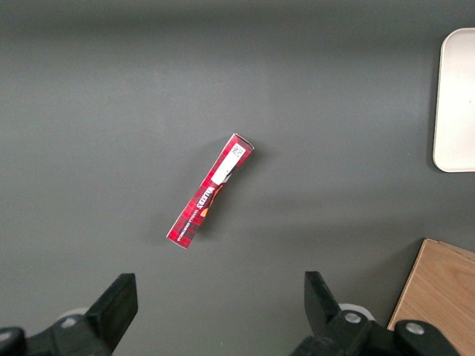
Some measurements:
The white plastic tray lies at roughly 55 centimetres from the camera.
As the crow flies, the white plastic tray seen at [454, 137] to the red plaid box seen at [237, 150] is 43 centimetres.
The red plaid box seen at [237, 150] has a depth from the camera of 47 centimetres.
